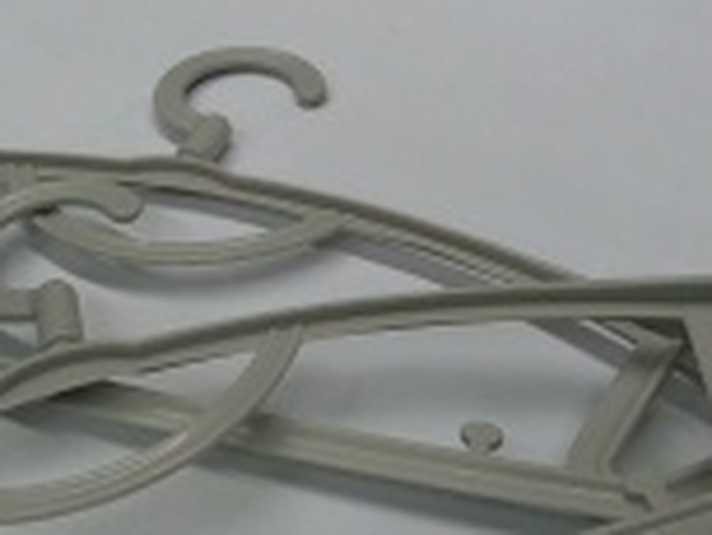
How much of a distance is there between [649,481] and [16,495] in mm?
148

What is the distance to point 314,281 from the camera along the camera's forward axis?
303mm

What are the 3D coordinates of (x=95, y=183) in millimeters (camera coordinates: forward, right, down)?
(335, -89, -28)

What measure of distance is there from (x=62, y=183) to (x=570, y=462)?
187 mm

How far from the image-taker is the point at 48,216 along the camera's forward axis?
0.321m

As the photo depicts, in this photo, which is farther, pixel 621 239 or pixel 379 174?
pixel 379 174

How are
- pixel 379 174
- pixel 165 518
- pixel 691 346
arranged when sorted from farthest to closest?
1. pixel 379 174
2. pixel 691 346
3. pixel 165 518

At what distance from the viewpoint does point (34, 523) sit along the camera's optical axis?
0.788 ft

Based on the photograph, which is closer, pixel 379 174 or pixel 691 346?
pixel 691 346

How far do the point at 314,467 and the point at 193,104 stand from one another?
17.3cm

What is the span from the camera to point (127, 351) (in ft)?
0.863

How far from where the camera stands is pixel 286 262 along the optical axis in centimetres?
30.9

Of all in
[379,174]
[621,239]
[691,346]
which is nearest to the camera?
[691,346]

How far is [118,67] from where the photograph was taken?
396mm

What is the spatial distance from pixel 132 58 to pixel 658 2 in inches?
8.44

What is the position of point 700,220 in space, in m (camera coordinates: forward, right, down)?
(0.321, 0.103, -0.014)

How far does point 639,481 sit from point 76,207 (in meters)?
0.195

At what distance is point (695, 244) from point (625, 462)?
0.087m

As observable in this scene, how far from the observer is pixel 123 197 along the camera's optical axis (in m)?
0.331

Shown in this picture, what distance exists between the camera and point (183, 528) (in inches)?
9.48

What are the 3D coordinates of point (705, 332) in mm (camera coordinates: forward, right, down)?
(268, 87, 16)

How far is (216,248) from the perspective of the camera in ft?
0.999

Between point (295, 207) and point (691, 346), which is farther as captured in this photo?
point (295, 207)
